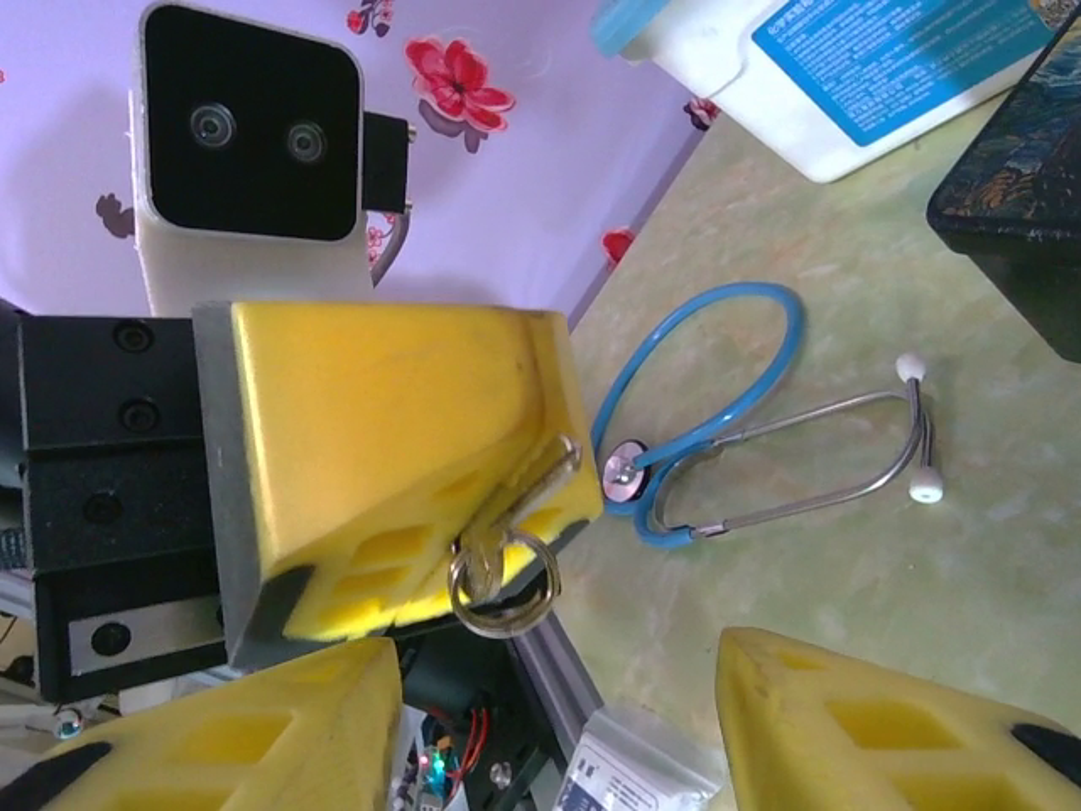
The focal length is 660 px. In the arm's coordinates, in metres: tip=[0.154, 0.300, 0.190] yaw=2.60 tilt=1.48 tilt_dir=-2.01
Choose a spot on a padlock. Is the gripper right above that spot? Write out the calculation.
Padlock: pixel (482, 563)
Going straight down, the gripper lands at: (557, 664)
Offset right in the picture ~ 0.006 m (measured in the arm's xy plane; from this camera angle, the point appears left of the landing spot)
Offset up in the picture ~ 0.005 m
Picture right, in the arm's axes = (cos(yaw), sin(yaw)) = (cos(2.60), sin(2.60)) = (-0.857, 0.516)
Picture up, in the arm's axes = (-sin(yaw), cos(yaw)) = (-0.516, -0.857)
Move = offset right * picture right + offset up * picture up = 0.006 * (-0.857, 0.516) + 0.005 * (-0.516, -0.857) = (-0.008, -0.001) m
New position = tip + move = (0.154, 0.300) + (-0.008, -0.001) = (0.146, 0.299) m
Distance to move = sqrt((-0.008)**2 + (-0.001)**2) = 0.008 m
Lined up (within 0.02 m)? 0.008 < 0.02, so yes
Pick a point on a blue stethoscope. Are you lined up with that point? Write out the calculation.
Blue stethoscope: pixel (629, 470)
Going straight down, the gripper lands at: (557, 664)
Offset right in the picture ~ -0.108 m (measured in the arm's xy plane; from this camera angle, the point appears right of the landing spot)
Offset up in the picture ~ 0.280 m
Picture right, in the arm's axes = (cos(yaw), sin(yaw)) = (cos(2.60), sin(2.60)) = (-0.857, 0.516)
Picture up, in the arm's axes = (-sin(yaw), cos(yaw)) = (-0.516, -0.857)
Move = offset right * picture right + offset up * picture up = -0.108 * (-0.857, 0.516) + 0.280 * (-0.516, -0.857) = (-0.052, -0.296) m
New position = tip + move = (0.154, 0.300) + (-0.052, -0.296) = (0.102, 0.004) m
Distance to move = sqrt((-0.052)**2 + (-0.296)**2) = 0.301 m
Lined up (within 0.02 m)? 0.301 >= 0.02, so no
